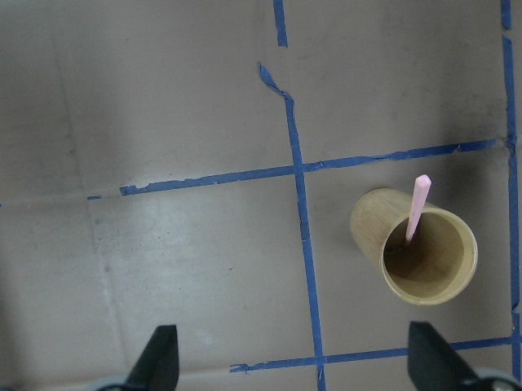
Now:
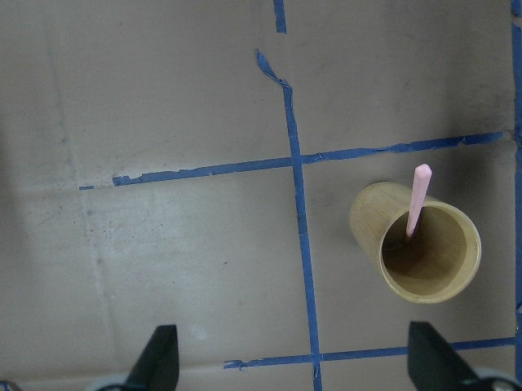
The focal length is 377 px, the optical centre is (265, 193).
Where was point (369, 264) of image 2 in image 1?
[369, 268]
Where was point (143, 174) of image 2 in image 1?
[150, 184]
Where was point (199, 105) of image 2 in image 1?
[204, 116]
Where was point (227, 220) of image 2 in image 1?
[232, 227]
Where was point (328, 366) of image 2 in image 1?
[331, 368]
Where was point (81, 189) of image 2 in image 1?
[88, 199]
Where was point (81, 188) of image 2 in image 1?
[88, 198]
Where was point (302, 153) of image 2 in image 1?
[303, 161]
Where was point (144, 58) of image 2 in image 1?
[150, 71]
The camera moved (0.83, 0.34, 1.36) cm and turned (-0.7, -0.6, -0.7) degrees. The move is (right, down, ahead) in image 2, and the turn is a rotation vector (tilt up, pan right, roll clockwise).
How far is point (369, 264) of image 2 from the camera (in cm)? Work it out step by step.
In image 1: (369, 268)
Lens distortion: small
Without the rotation = (369, 268) rotated by (0.7, 0.6, 0.7) degrees = (372, 265)
Parallax in x = 372 - 369 = 3 px, too small to triangulate
Depth by eye ≈ 42.8 cm
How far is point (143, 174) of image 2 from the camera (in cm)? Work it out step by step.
In image 1: (150, 184)
Lens distortion: small
Without the rotation = (150, 184) rotated by (0.7, 0.6, 0.7) degrees = (154, 178)
Parallax in x = 154 - 143 = 11 px
Pixels from centre = 154 - 265 = -111 px
Depth = (focal length × move right - pixels from centre × move ahead) / parallax = (377 × 0.83 - (-111) × 1.36) / 11 = (312.91 - (-150.96)) / 11 = 463.87 / 11 = 42.2 cm
